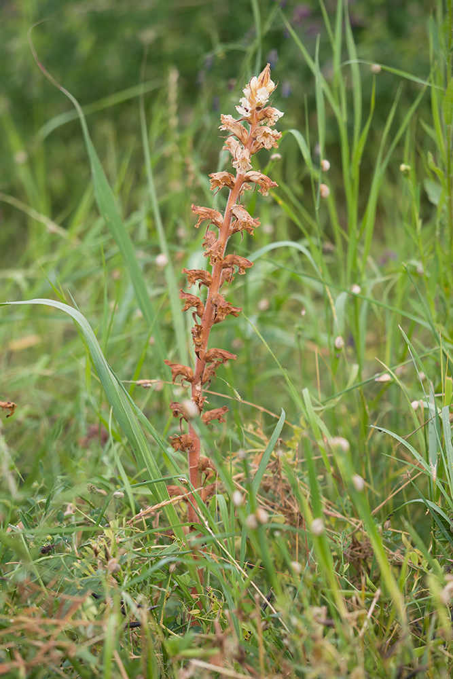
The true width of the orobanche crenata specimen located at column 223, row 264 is 48 mm.
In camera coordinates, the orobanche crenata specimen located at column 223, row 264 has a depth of 580 mm.
